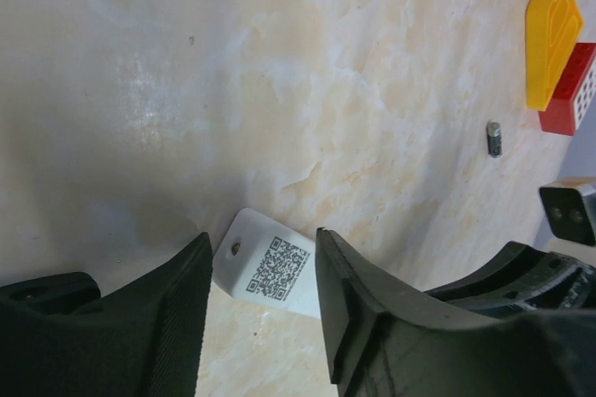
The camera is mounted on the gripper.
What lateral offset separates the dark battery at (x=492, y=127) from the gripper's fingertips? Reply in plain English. The lateral shift required before the jaws line up with the dark battery at (x=492, y=127) is 19.8 centimeters right.
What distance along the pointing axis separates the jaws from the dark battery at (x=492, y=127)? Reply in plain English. The approach-axis offset between the TCP and the dark battery at (x=492, y=127) is 17.1 centimeters.
